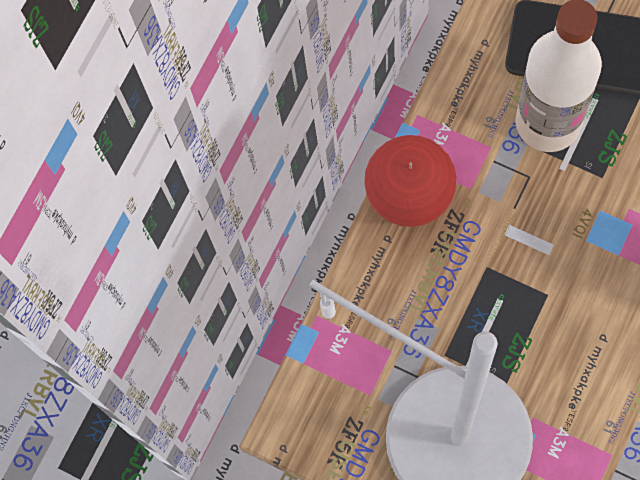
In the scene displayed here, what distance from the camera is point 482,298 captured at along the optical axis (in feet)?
4.423

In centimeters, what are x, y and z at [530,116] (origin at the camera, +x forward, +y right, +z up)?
(132.2, 18.2, 10.7)

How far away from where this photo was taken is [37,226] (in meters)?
1.098

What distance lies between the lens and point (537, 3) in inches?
55.58

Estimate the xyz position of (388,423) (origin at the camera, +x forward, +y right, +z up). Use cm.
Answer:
(131.0, 5.9, -15.8)

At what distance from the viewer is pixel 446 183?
131.4cm

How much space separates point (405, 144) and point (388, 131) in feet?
3.062

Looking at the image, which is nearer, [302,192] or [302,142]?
[302,142]

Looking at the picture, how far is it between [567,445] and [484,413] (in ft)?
0.252

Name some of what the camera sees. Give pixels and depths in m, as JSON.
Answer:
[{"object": "bottle", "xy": [560, 80], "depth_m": 1.233}]

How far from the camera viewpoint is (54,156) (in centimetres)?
106.9

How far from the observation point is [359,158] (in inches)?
88.12

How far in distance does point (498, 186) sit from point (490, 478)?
0.264 m

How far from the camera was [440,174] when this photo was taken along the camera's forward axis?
1.310 m

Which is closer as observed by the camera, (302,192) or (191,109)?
(191,109)

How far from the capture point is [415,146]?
1315 millimetres

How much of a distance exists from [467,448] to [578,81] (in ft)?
1.061

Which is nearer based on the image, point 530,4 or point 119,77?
point 119,77
